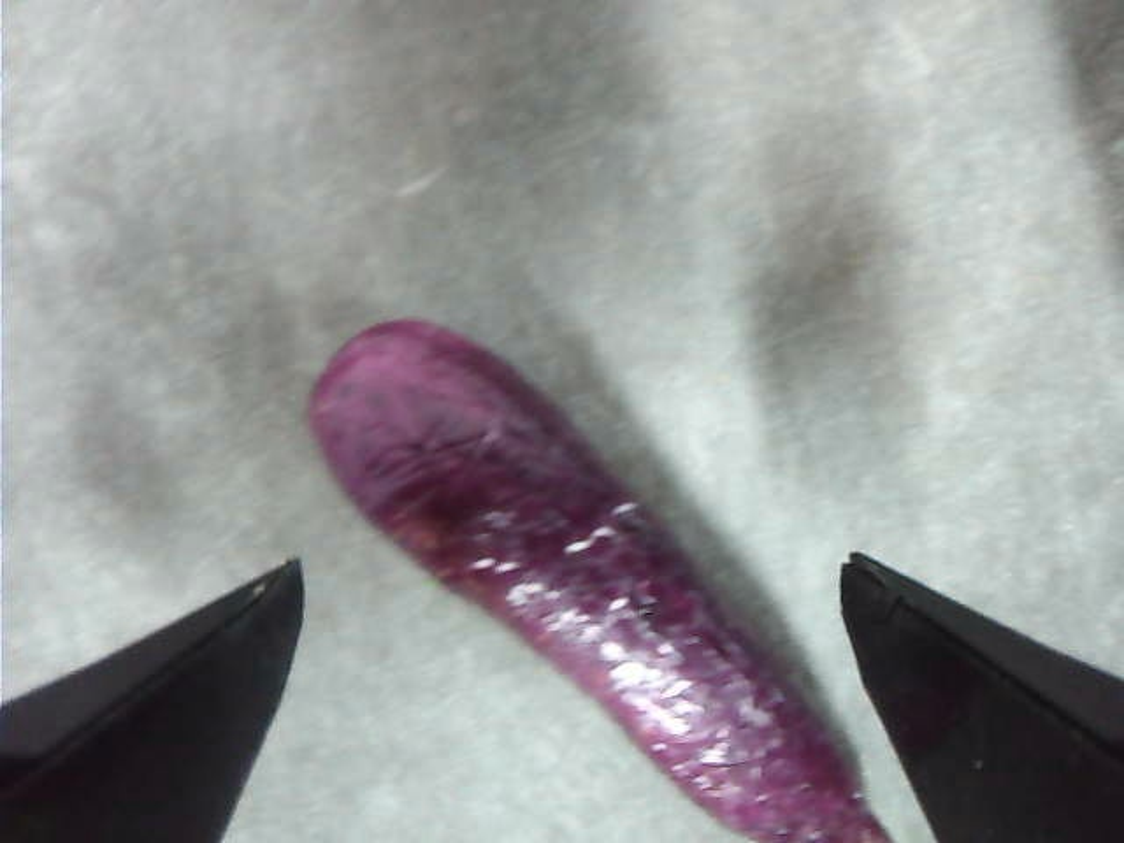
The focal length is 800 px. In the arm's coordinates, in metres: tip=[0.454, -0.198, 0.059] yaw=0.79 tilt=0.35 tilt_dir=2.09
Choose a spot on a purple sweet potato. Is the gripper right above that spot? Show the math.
Purple sweet potato: at (446, 448)
Going straight down, the gripper lands at: (574, 581)
Offset right in the picture ≈ -0.021 m
Offset up in the picture ≈ 0.023 m
Picture right, in the arm's axes = (cos(yaw), sin(yaw)) = (cos(0.79), sin(0.79)) = (0.704, 0.710)
Picture up, in the arm's axes = (-sin(yaw), cos(yaw)) = (-0.710, 0.704)
Move = offset right × picture right + offset up × picture up = -0.021 × (0.704, 0.710) + 0.023 × (-0.710, 0.704) = (-0.031, 0.001) m
Target = tip + move = (0.454, -0.198) + (-0.031, 0.001) = (0.423, -0.197) m
Length of the move = √((-0.031)² + 0.001²) = 0.031 m
Lined up (within 0.02 m)? 0.031 ≥ 0.02, so no
